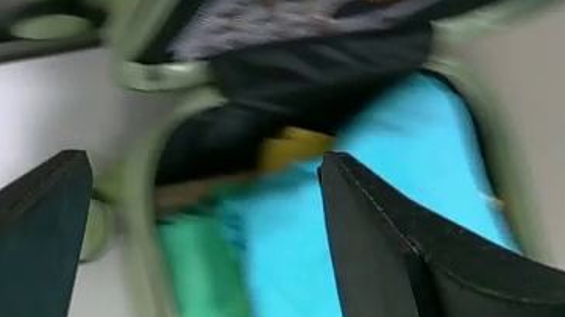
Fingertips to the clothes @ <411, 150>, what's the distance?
391 millimetres

